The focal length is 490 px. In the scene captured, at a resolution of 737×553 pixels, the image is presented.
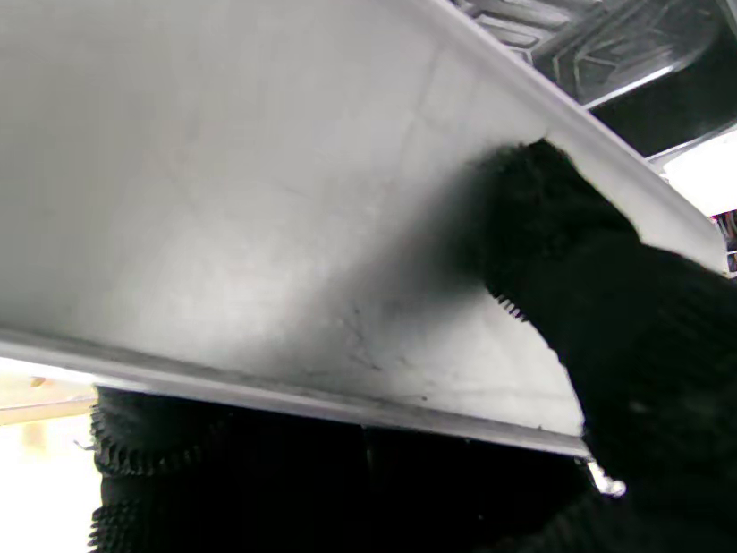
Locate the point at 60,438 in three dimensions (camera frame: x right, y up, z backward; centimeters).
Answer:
(-44.0, -23.3, -74.8)

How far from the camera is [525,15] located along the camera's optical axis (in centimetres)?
26.2

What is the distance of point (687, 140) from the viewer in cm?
32.0

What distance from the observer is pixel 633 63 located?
322 mm

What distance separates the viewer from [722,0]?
0.189 metres

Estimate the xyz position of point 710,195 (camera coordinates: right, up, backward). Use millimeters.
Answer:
(498, 118, -663)

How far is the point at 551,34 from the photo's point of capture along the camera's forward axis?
0.280 metres

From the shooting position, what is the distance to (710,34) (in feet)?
0.950

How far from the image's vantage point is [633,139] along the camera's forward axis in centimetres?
34.8

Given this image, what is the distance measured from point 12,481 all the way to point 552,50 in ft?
2.660

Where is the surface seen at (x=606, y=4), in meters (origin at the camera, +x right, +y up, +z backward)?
(0.133, 0.152, -0.259)

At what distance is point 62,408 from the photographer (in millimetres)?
775

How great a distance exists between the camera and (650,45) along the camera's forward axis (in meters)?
0.302
